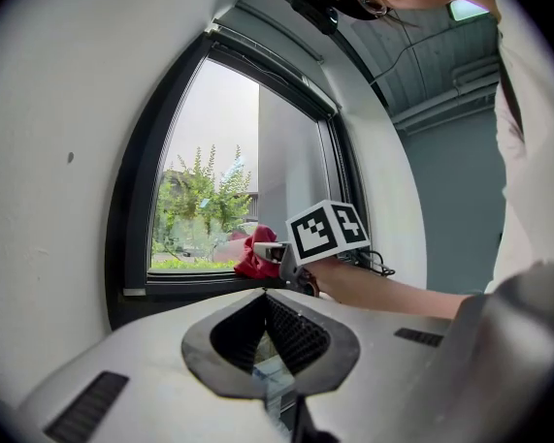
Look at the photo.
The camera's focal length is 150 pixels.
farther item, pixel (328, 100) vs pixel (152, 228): pixel (328, 100)
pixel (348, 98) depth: 65.0cm
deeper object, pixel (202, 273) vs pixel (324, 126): pixel (324, 126)
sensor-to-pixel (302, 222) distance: 18.6cm
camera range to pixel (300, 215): 19.0cm
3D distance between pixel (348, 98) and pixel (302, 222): 92.9cm
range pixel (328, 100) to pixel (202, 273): 94.3cm
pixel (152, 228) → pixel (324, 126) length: 87.1cm
